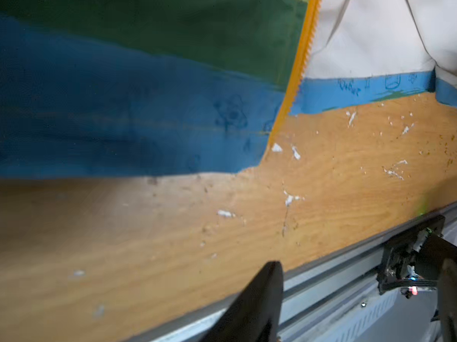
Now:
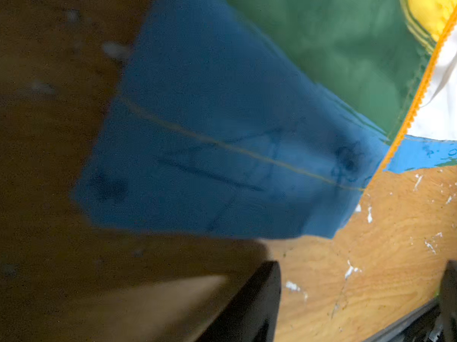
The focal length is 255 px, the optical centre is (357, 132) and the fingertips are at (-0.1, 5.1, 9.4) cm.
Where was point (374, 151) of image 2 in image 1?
[263, 99]
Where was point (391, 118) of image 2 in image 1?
[274, 67]
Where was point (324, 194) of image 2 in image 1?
[212, 140]
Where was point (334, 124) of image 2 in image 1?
[199, 83]
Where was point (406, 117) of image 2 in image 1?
[295, 64]
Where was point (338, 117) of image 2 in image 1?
[202, 77]
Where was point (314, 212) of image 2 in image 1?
[204, 155]
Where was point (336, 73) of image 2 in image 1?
[184, 42]
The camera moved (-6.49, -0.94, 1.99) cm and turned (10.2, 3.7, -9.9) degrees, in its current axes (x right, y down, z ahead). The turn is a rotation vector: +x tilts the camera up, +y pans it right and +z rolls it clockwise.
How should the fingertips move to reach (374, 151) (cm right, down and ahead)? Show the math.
In image 1: (263, 99)
Lens distortion: small
Corrected for the turn = (263, 99) rotated by (-10.2, -3.7, 9.9) degrees = (249, 127)
Disparity in x = 249 − 374 = -125 px
Pixels from centre = 249 − 357 = -108 px
Depth = (focal length × move right − pixels from centre × move ahead) / disparity = (255 × (-6.49) − (-108) × 1.99) / (-125) = (-1654.95 − (-214.92)) / (-125) = -1440.03 / (-125) = 11.5 cm
Right of the camera = (x − centre x) × depth / focal length = (374 − 357) × 11.5 / 255 = 0.8 cm
Down from the camera = (y − centre y) × depth / focal length = (151 − 132) × 11.5 / 255 = 0.9 cm
From the fingertips = (right, down, depth) − fingertips = (0.8, 0.9, 11.5) − (-0.1, 5.1, 9.4) = (0.9, -4.2, 2.1) cm
Between the fingers? no
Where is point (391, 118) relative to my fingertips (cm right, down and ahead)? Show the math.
In image 1: (274, 67)
Lens distortion: small
Corrected for the turn = (274, 67) rotated by (-10.2, -3.7, 9.9) degrees = (267, 98)
Disparity in x = 267 − 391 = -124 px
Pixels from centre = 267 − 357 = -90 px
Depth = (focal length × move right − pixels from centre × move ahead) / disparity = (255 × (-6.49) − (-90) × 1.99) / (-124) = (-1654.95 − (-179.1)) / (-124) = -1475.85 / (-124) = 11.9 cm
Right of the camera = (x − centre x) × depth / focal length = (391 − 357) × 11.9 / 255 = 1.6 cm
Down from the camera = (y − centre y) × depth / focal length = (118 − 132) × 11.9 / 255 = -0.7 cm
From the fingertips = (right, down, depth) − fingertips = (1.6, -0.7, 11.9) − (-0.1, 5.1, 9.4) = (1.7, -5.8, 2.5) cm
Between the fingers? no
